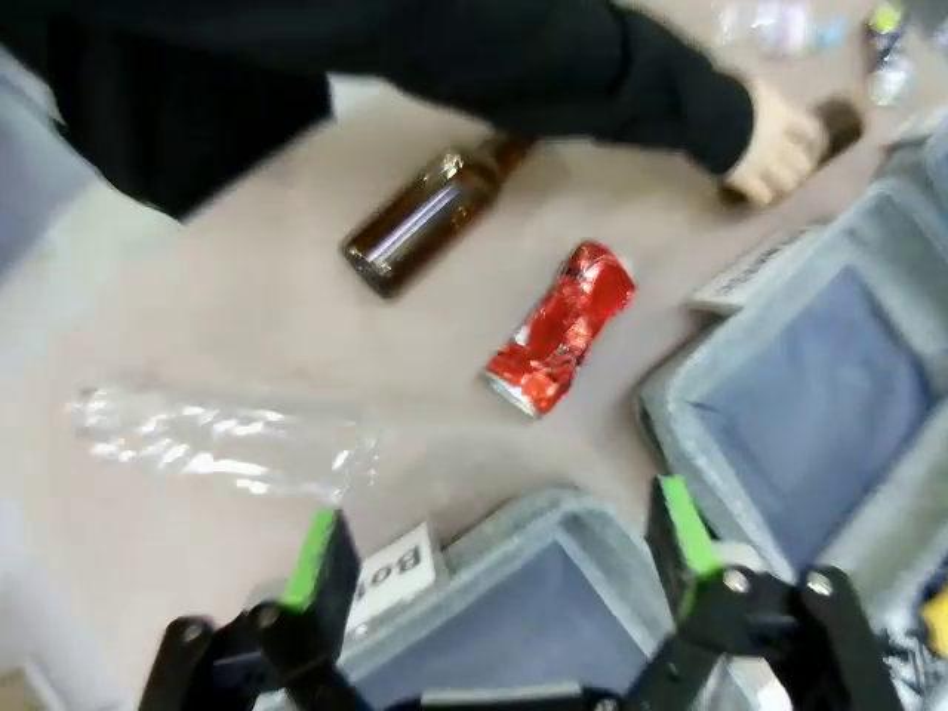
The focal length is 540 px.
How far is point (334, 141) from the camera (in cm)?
40.8
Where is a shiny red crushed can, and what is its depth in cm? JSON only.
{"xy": [535, 369], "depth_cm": 33.1}
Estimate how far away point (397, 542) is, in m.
0.354
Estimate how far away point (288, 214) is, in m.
0.396
